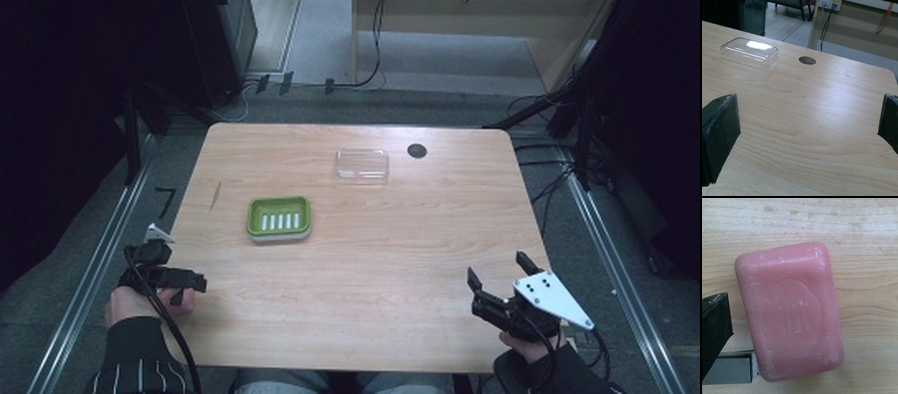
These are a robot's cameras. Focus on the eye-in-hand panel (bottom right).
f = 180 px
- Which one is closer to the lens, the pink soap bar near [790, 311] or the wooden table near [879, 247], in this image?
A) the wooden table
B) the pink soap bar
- B
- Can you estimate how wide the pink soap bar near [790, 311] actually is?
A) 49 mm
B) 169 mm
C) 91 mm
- A
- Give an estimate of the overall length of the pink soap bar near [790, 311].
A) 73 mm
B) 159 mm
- A
